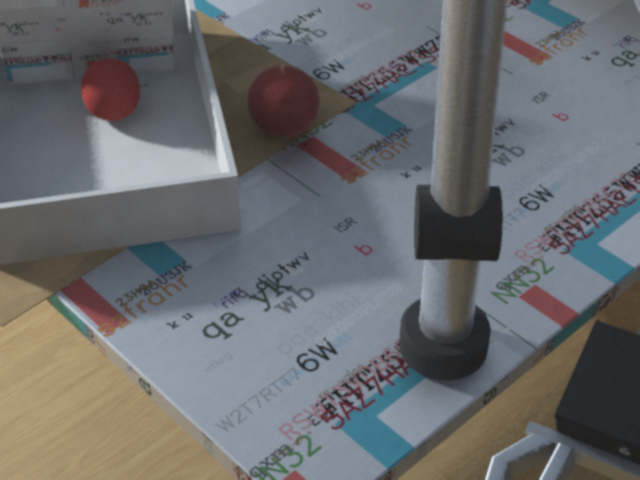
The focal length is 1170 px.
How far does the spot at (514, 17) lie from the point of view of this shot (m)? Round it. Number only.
1.5
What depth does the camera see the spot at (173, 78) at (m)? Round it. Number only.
1.4
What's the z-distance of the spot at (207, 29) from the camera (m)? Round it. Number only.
1.5
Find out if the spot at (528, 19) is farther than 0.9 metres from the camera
yes
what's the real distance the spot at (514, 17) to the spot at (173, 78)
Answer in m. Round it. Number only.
0.5
